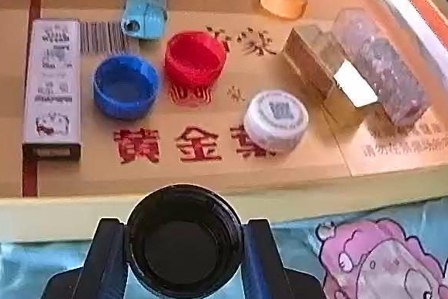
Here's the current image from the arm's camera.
<question>In the photo, is the white box @ (53,85) further right or further left than the gold box @ (324,61)?</question>
<answer>left</answer>
<question>Considering only the image's vertical axis, to reach the red cap @ (194,57), which way does the black bottle cap @ (186,253) need to move?</question>
<answer>up</answer>
<question>Is the white cap @ (276,118) narrow enough for a 0.5 in grip? Yes or no?</question>
<answer>no</answer>
<question>To reach the white cap @ (276,118) in this image, which way should the gold box @ (324,61) go vertically?</question>
<answer>down</answer>
<question>For the red cap @ (194,57) to end up at the blue cap @ (125,85), does it shift right or left?</question>
<answer>left</answer>
<question>Is a finger opening of 0.54 in too small for the blue cap @ (125,85)? Yes or no?</question>
<answer>yes</answer>
<question>With the blue cap @ (125,85) as the goal, is the required motion of the white cap @ (276,118) to the left or to the right in the image?</question>
<answer>left</answer>
